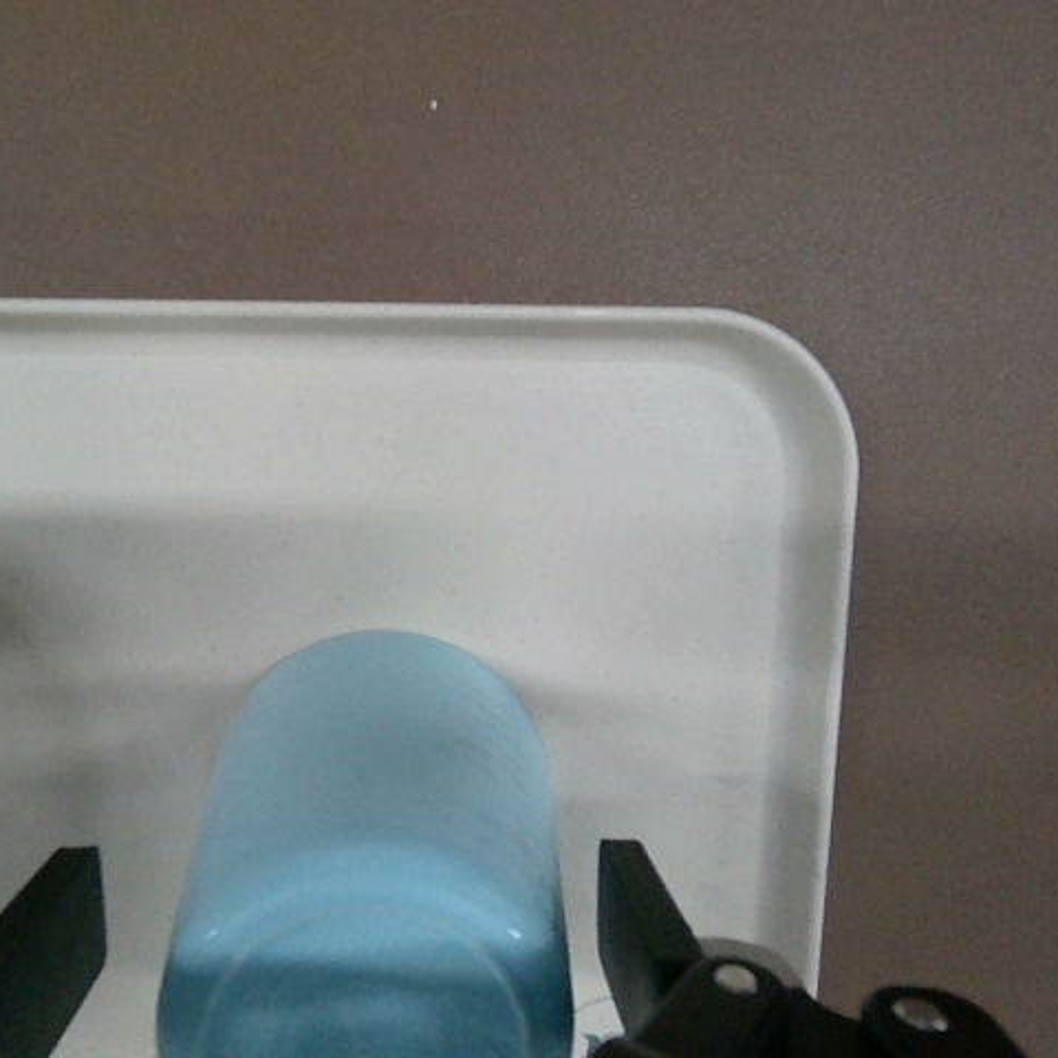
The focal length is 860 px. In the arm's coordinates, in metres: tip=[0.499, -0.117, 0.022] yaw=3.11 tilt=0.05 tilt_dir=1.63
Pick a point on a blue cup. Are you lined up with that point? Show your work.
Blue cup: at (369, 849)
Going straight down, the gripper lands at: (361, 800)
Offset right in the image ≈ 0.006 m
Offset up in the image ≈ 0.028 m (measured in the arm's xy plane; from this camera angle, the point appears below the landing spot)
Image right, in the arm's axes = (cos(yaw), sin(yaw)) = (cos(3.11), sin(3.11)) = (-1.000, 0.032)
Image up, in the arm's axes = (-sin(yaw), cos(yaw)) = (-0.032, -1.000)
Move = offset right * image right + offset up * image up = 0.006 * (-1.000, 0.032) + 0.028 * (-0.032, -1.000) = (-0.007, -0.028) m
Target = tip + move = (0.499, -0.117) + (-0.007, -0.028) = (0.492, -0.145) m
Distance to move = sqrt((-0.007)^2 + (-0.028)^2) = 0.029 m
Lined up (within 0.02 m)? 0.029 >= 0.02, so no
